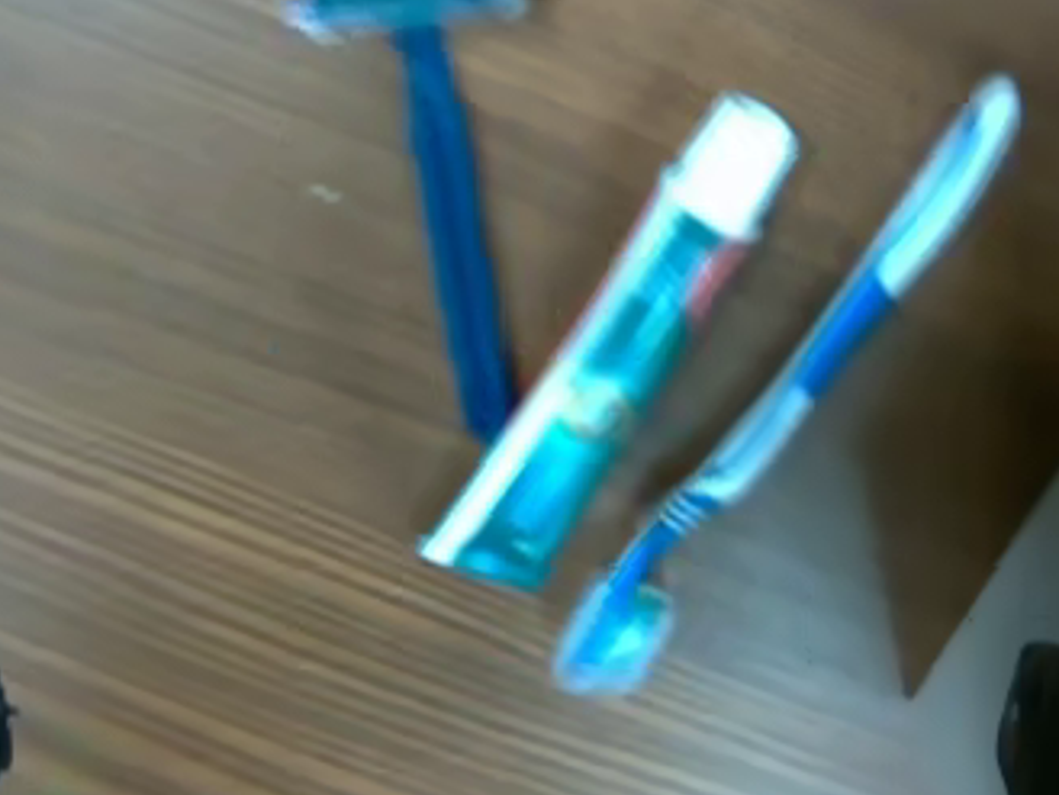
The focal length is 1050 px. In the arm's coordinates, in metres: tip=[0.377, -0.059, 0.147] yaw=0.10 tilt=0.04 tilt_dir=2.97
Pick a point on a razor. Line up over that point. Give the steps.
Razor: at (436, 133)
Spot straight below the gripper: (535, 173)
Offset right in the image: about -0.022 m
Offset up in the image: about 0.010 m
Image right, in the arm's axes = (cos(yaw), sin(yaw)) = (cos(0.10), sin(0.10)) = (0.995, 0.100)
Image up, in the arm's axes = (-sin(yaw), cos(yaw)) = (-0.100, 0.995)
Move = offset right * image right + offset up * image up = -0.022 * (0.995, 0.100) + 0.010 * (-0.100, 0.995) = (-0.023, 0.008) m
New position = tip + move = (0.377, -0.059) + (-0.023, 0.008) = (0.354, -0.051) m
Length of the move = sqrt((-0.023)^2 + 0.008^2) = 0.024 m
Lined up to begin with (within 0.02 m)? 0.024 >= 0.02, so no
